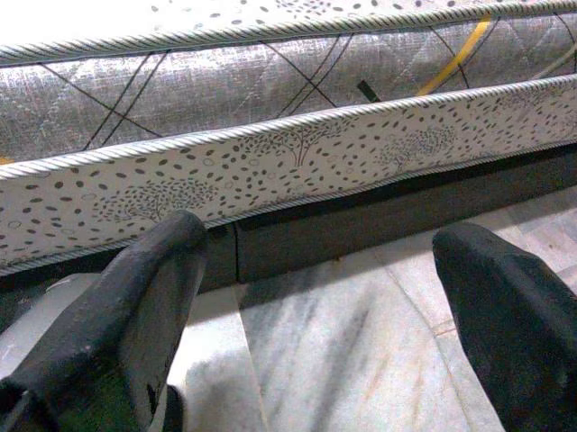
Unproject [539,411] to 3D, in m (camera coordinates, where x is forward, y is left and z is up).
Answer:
(0.063, -0.043, -0.034)

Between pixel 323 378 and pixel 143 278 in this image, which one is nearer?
pixel 143 278

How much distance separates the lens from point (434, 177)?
1.743 feet

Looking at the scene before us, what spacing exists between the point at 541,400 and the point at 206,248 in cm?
7.9

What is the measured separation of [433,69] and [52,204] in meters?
0.34

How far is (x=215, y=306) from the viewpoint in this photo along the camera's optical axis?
0.60 m

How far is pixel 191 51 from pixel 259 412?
1.616 ft

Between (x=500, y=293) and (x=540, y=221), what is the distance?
869 millimetres

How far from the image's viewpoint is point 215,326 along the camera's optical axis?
581mm

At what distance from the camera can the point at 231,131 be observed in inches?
11.22

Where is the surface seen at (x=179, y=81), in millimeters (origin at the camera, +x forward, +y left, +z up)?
(255, 76, 92)

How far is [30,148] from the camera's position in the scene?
0.811ft

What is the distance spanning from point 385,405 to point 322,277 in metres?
0.22

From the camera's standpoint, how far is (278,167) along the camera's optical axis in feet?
1.16

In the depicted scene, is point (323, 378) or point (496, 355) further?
point (323, 378)

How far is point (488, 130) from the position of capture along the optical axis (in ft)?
1.46

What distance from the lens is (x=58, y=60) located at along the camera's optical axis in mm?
231

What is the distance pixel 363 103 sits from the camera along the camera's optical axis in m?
0.33

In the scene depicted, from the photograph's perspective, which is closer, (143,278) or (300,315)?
(143,278)

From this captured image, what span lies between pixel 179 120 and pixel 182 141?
0.02m

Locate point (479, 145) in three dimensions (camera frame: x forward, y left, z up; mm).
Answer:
(476, -247, 89)

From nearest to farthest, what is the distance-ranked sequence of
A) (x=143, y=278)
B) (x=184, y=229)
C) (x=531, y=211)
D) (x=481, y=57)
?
(x=143, y=278) < (x=184, y=229) < (x=481, y=57) < (x=531, y=211)

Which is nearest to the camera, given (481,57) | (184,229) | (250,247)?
(184,229)
